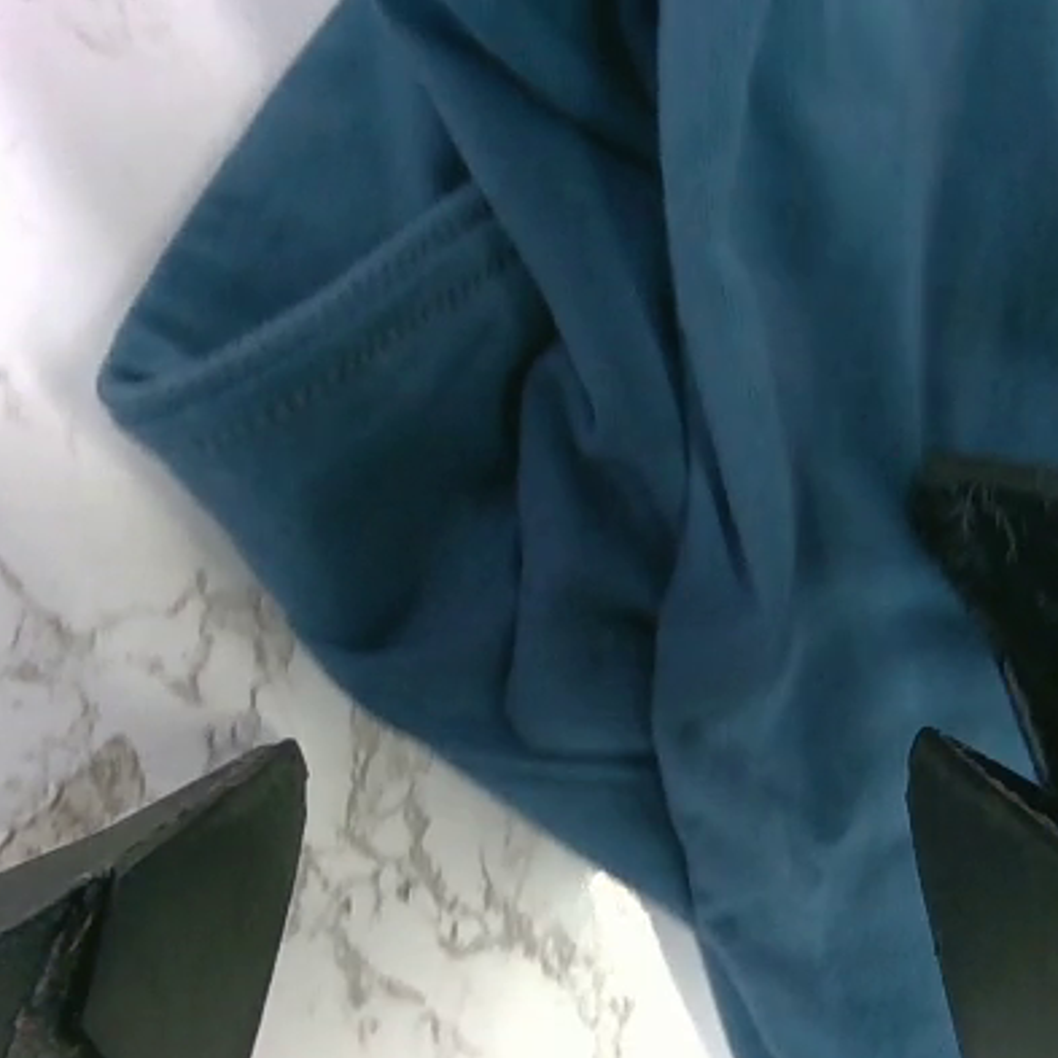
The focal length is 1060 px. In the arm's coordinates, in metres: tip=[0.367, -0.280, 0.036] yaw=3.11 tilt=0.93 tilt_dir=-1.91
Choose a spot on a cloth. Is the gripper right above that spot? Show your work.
Cloth: at (572, 319)
Spot straight below the gripper: (593, 763)
Offset right in the picture ≈ -0.007 m
Offset up in the picture ≈ 0.060 m
Picture right, in the arm's axes = (cos(yaw), sin(yaw)) = (cos(3.11), sin(3.11)) = (-1.000, 0.032)
Picture up, in the arm's axes = (-sin(yaw), cos(yaw)) = (-0.032, -1.000)
Move = offset right * picture right + offset up * picture up = -0.007 * (-1.000, 0.032) + 0.060 * (-0.032, -1.000) = (0.005, -0.060) m
Goal = tip + move = (0.367, -0.280) + (0.005, -0.060) = (0.372, -0.340) m
Distance to move = sqrt(0.005^2 + (-0.060)^2) = 0.060 m
Lined up (within 0.02 m)? 0.060 >= 0.02, so no
